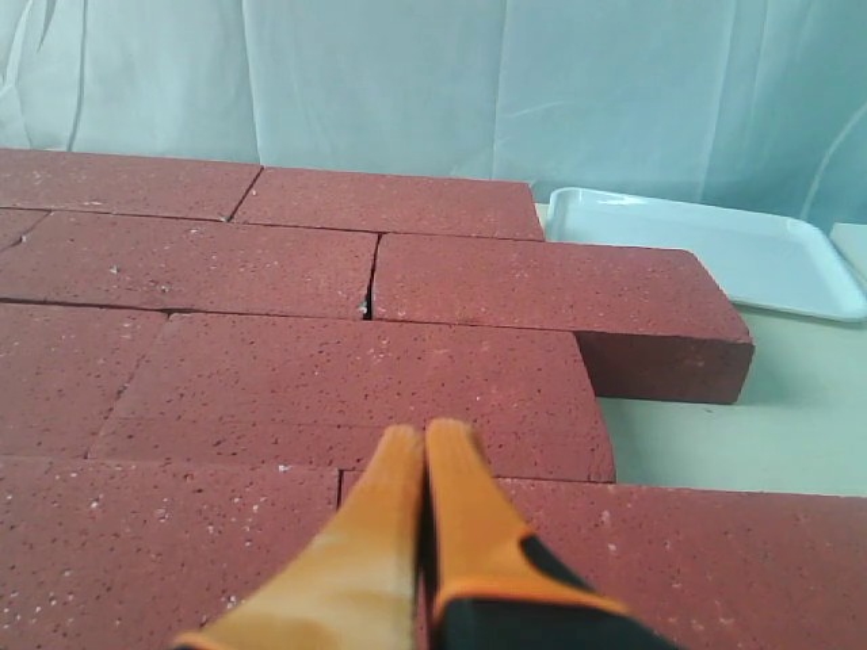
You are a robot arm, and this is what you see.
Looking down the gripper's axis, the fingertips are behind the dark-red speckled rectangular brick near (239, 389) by eight inches.
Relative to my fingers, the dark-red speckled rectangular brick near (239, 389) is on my left.
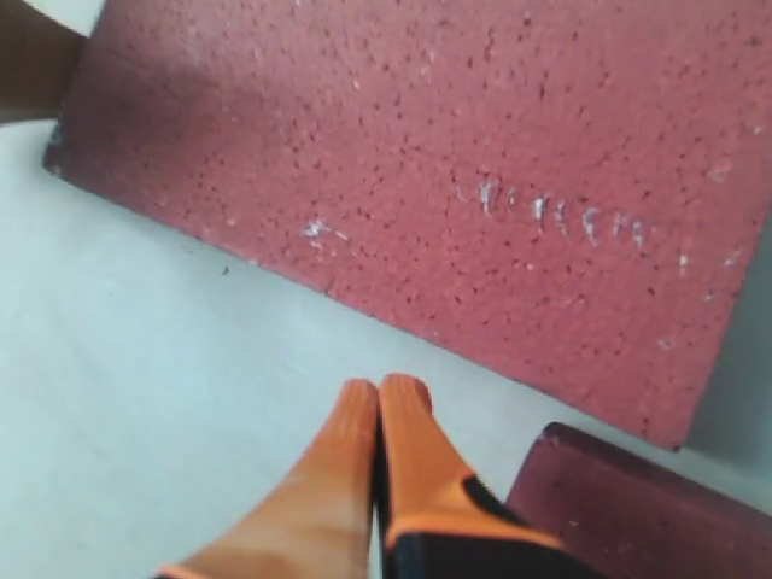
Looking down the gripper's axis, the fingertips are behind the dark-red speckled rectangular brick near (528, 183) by two inches.
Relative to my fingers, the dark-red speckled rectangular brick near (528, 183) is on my right.
